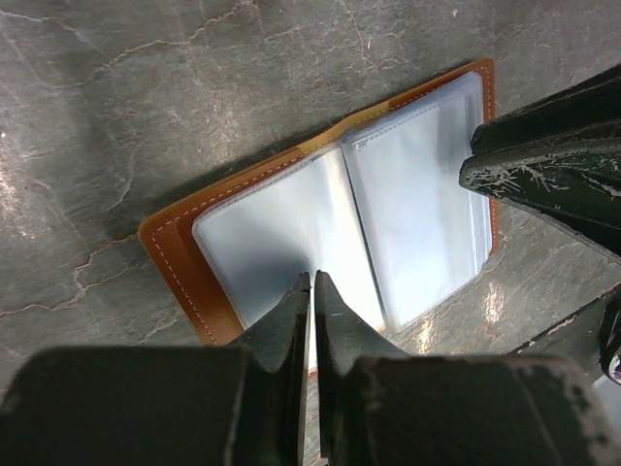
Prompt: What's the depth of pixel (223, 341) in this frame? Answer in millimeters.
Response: 144 millimetres.

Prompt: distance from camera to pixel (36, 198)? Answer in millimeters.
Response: 102 millimetres.

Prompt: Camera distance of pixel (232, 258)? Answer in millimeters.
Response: 133 millimetres.

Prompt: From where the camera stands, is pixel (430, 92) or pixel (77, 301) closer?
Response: Pixel (77, 301).

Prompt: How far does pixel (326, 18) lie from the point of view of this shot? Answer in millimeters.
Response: 127 millimetres.

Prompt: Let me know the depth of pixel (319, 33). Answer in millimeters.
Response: 127 millimetres.

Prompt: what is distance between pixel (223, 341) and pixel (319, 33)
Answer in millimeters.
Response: 115 millimetres.

